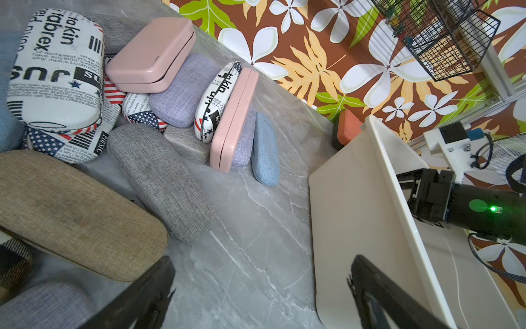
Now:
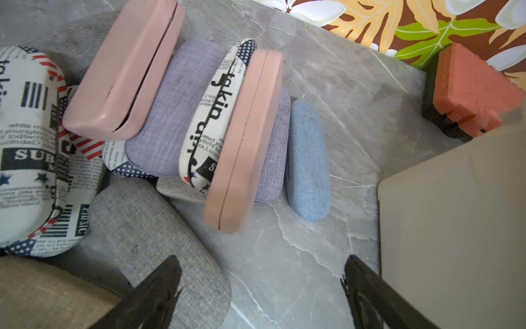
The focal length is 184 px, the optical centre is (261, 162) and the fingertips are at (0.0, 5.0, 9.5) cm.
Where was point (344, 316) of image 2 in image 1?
[288, 253]
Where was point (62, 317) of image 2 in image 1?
[88, 197]
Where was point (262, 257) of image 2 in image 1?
[233, 205]
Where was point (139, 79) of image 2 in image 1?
[171, 60]
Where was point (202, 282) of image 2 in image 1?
[198, 198]
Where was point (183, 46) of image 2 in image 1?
[193, 55]
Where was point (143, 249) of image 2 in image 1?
[155, 168]
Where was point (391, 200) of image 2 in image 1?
[319, 179]
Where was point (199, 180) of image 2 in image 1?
[208, 123]
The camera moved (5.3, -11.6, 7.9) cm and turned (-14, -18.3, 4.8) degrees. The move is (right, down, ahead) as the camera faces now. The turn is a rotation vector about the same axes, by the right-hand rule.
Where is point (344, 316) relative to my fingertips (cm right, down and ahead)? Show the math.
Match in image 1: (288, 253)
Lens distortion: small
Corrected for the turn = (288, 253) rotated by (14, 18.3, -4.8) degrees = (354, 203)
Disparity in y = 203 - 316 = -113 px
Pixels from centre = 203 - 162 = 41 px
Depth = (focal length × move down - pixels from centre × move ahead) / disparity = (184 × (-11.6) - 41 × 7.9) / (-113) = (-2134.4 - 323.9) / (-113) = -2458.3 / (-113) = 21.8 cm
Right of the camera ≈ 9.8 cm
Down from the camera ≈ 17.1 cm
From the fingertips = (right, down, depth) - fingertips = (9.8, 17.1, 21.8) - (0.0, 5.0, 9.5) = (9.8, 12.1, 12.3) cm
Between the fingers? no
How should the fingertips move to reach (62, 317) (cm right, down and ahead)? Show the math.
Match in image 1: (88, 197)
Lens distortion: small
Corrected for the turn = (88, 197) rotated by (14, 18.3, -4.8) degrees = (179, 158)
Disparity in y = 158 - 317 = -159 px
Pixels from centre = 158 - 162 = -4 px
Depth = (focal length × move down - pixels from centre × move ahead) / disparity = (184 × (-11.6) - (-4) × 7.9) / (-159) = (-2134.4 - (-31.6)) / (-159) = -2102.8 / (-159) = 13.2 cm
Right of the camera ≈ -14.3 cm
Down from the camera ≈ 10.4 cm
From the fingertips = (right, down, depth) - fingertips = (-14.3, 10.4, 13.2) - (0.0, 5.0, 9.5) = (-14.3, 5.4, 3.7) cm
Between the fingers? no
